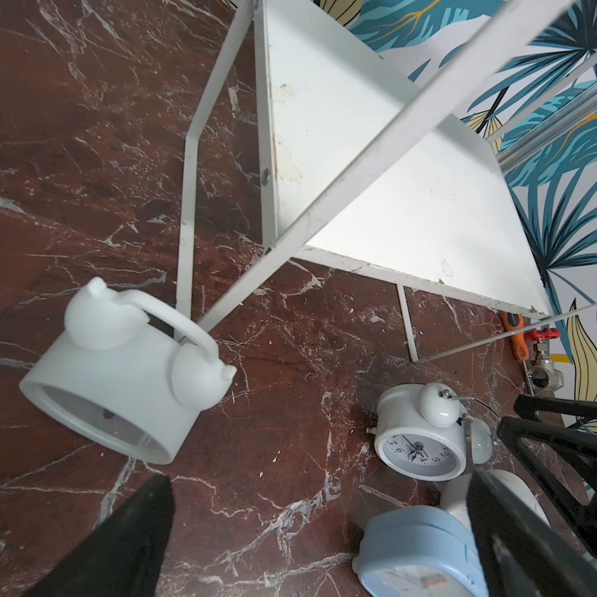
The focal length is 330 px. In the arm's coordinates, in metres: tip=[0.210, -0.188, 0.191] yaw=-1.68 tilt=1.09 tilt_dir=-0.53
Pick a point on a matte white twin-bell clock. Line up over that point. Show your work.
Matte white twin-bell clock: at (125, 384)
Where the gripper would land: (152, 484)
Gap right in the picture ≈ -0.043 m
Gap up in the picture ≈ 0.040 m
Picture right, in the arm's axes = (cos(yaw), sin(yaw)) = (cos(-1.68), sin(-1.68)) = (-0.109, -0.994)
Picture up, in the arm's axes = (-sin(yaw), cos(yaw)) = (0.994, -0.109)
Move = gap right · picture right + gap up · picture up = -0.043 · (-0.109, -0.994) + 0.040 · (0.994, -0.109) = (0.044, 0.038) m
Target = tip + move = (0.210, -0.188) + (0.044, 0.038) = (0.254, -0.150) m
Distance to move = √(0.044² + 0.038²) = 0.058 m
Lined up already (within 0.02 m)? 0.058 ≥ 0.02, so no
